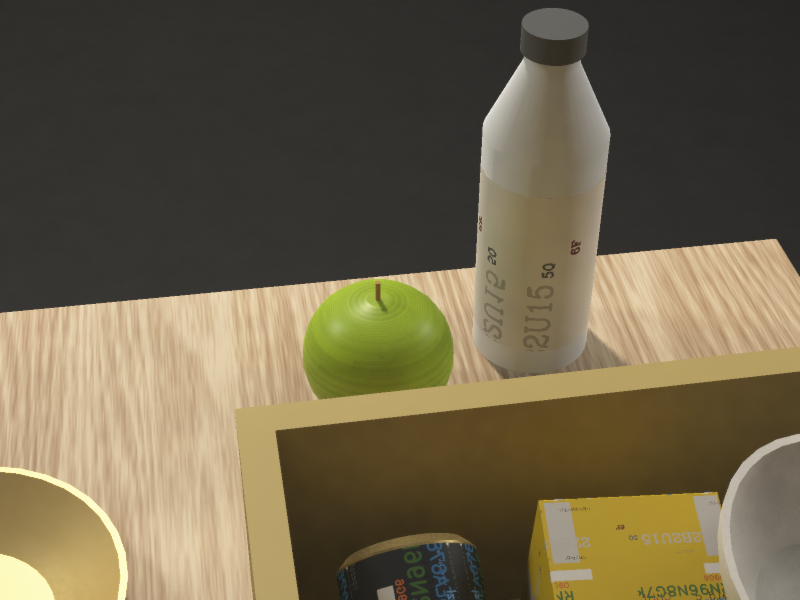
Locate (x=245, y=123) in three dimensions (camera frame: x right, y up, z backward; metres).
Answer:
(-0.226, 0.258, -2.059)

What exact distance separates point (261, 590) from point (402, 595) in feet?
0.18

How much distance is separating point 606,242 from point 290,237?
1.356 ft

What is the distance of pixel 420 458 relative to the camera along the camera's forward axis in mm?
543

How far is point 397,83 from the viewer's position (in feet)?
7.05

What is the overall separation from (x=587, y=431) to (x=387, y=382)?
0.13 meters

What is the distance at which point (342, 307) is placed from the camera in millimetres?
663

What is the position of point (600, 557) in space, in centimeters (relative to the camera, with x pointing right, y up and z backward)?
(6.9, -8.9, -48.8)

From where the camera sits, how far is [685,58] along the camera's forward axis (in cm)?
221.4

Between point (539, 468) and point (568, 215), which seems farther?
point (568, 215)

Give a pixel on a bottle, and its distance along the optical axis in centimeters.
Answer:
(540,202), 65.7 centimeters

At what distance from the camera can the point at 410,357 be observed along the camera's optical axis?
2.138ft

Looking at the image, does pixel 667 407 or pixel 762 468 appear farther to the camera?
pixel 667 407

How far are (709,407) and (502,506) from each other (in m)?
0.09

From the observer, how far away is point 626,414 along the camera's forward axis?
0.55 metres

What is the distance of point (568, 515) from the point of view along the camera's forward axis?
499mm

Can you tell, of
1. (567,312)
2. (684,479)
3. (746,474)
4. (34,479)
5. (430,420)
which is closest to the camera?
(746,474)

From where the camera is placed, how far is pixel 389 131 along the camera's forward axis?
6.708 ft
